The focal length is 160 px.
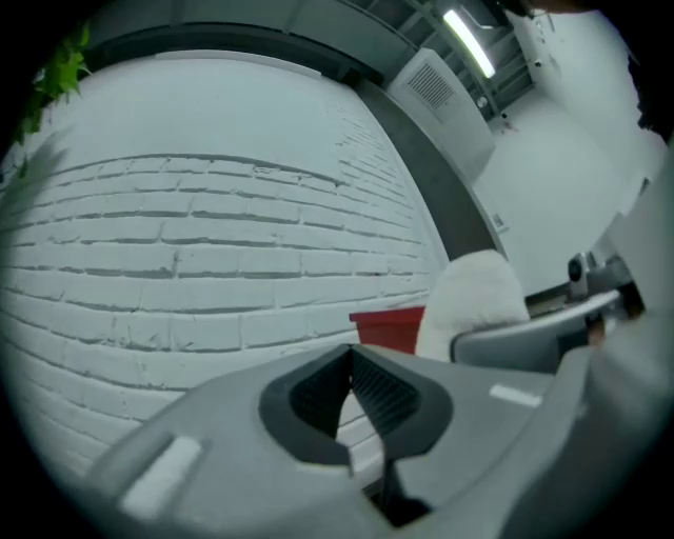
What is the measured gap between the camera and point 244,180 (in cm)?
32.2

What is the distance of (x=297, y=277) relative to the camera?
1.026 feet

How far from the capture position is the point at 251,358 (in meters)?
0.221

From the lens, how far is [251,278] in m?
0.267

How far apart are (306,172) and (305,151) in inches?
4.48

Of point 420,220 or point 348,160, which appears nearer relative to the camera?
point 348,160

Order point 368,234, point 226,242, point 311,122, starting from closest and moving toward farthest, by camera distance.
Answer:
point 226,242 < point 368,234 < point 311,122

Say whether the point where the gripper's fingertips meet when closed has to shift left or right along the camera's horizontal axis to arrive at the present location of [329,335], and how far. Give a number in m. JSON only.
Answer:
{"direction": "left", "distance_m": 0.033}

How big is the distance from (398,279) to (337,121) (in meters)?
0.871

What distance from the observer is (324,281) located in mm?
339

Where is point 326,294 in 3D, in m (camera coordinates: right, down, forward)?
(-0.031, 0.057, 0.331)

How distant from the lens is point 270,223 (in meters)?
0.322

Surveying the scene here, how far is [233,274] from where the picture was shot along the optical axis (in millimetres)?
253

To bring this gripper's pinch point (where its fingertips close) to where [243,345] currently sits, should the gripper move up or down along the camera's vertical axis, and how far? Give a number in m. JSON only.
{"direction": "down", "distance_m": 0.077}

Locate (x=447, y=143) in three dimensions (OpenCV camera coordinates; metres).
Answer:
(1.638, -1.931, 1.830)

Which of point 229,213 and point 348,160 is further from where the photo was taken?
point 348,160

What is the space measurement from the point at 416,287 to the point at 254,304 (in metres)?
0.462

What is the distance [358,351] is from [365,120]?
140.0cm

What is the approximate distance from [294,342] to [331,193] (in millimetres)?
405

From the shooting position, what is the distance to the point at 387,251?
1.562ft

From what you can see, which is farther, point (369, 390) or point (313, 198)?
point (313, 198)

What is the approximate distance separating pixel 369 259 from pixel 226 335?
0.361m

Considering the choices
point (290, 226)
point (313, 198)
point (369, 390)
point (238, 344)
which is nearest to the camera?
point (369, 390)

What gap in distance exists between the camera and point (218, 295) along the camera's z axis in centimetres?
22.9

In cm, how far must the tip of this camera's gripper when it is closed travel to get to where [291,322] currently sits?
20.0

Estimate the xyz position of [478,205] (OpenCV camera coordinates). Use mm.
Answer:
(593, -267, 538)

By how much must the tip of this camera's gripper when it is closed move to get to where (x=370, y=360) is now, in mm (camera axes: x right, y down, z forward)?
(9, 1, -26)
